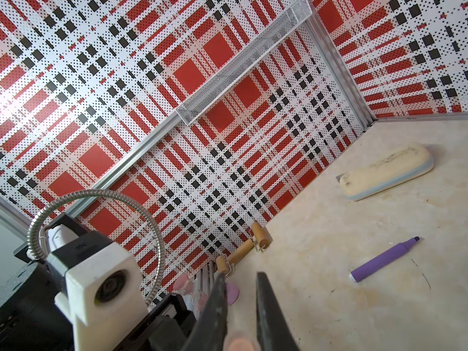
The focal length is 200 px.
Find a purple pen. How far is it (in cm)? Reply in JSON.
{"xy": [399, 248], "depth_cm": 32.8}
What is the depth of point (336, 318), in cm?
32.6
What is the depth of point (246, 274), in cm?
54.9
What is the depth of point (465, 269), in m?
0.267
